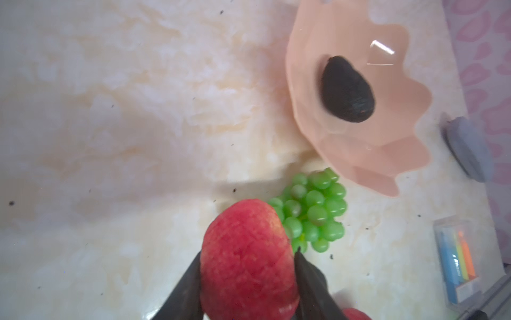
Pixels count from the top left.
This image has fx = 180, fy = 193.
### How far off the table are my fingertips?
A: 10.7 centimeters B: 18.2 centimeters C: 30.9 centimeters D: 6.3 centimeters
A

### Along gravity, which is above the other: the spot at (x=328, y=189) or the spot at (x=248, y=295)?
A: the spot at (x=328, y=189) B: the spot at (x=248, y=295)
B

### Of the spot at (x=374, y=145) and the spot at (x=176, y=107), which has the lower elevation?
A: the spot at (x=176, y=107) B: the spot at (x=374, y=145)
A

